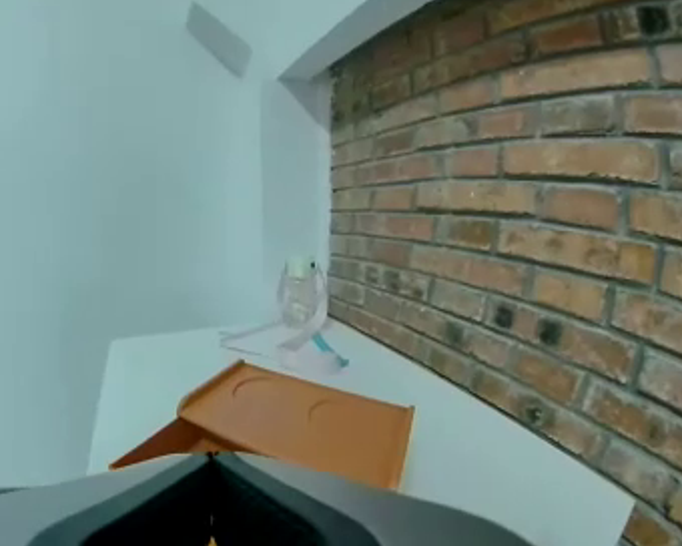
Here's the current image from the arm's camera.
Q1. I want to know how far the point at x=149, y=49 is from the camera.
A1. Roughly 65.0 cm from the viewpoint.

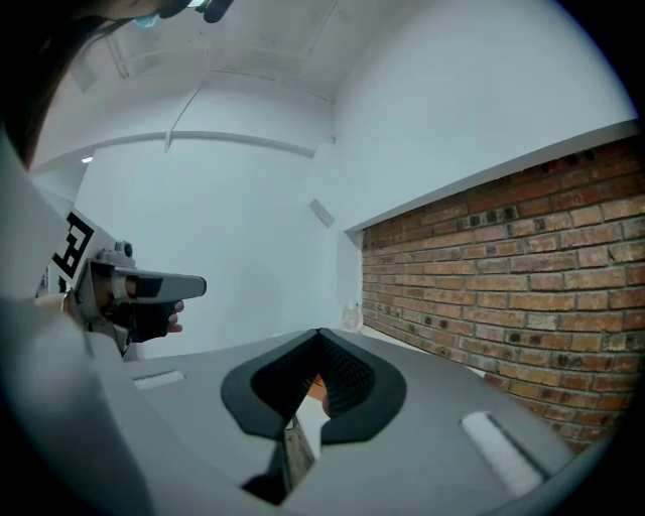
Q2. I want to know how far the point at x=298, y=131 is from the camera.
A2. Roughly 111.3 cm from the viewpoint.

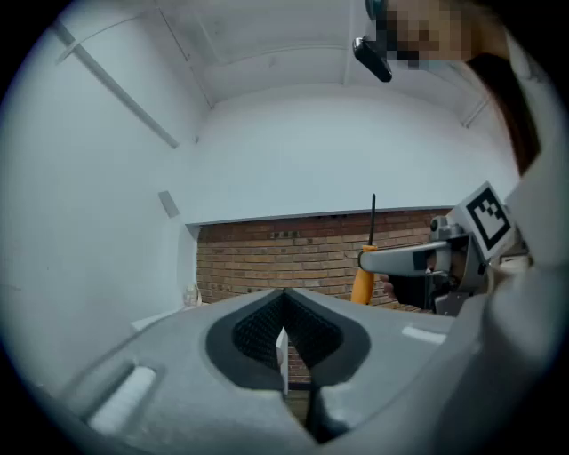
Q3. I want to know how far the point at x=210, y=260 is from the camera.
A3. Roughly 103.7 cm from the viewpoint.

